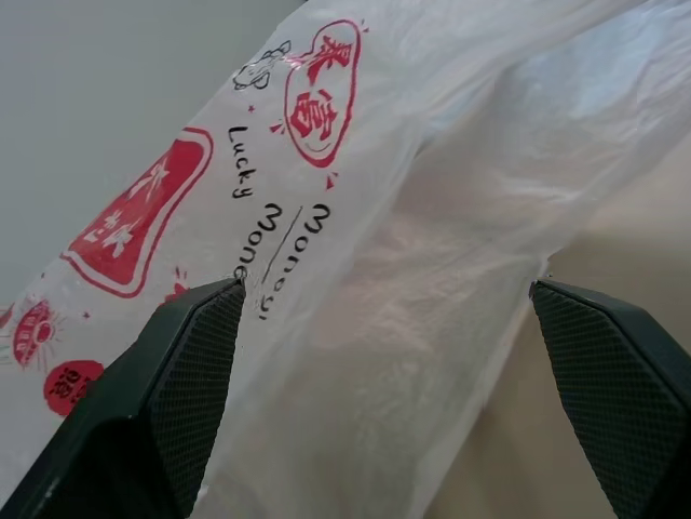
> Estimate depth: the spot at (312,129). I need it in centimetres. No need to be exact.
16 centimetres.
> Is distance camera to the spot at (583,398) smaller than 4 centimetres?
No.
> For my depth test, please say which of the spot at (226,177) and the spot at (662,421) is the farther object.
The spot at (226,177).
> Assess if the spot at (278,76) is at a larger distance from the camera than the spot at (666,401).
Yes.
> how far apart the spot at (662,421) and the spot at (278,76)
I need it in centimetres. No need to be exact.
16 centimetres.
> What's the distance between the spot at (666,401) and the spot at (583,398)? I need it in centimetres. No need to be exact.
2 centimetres.
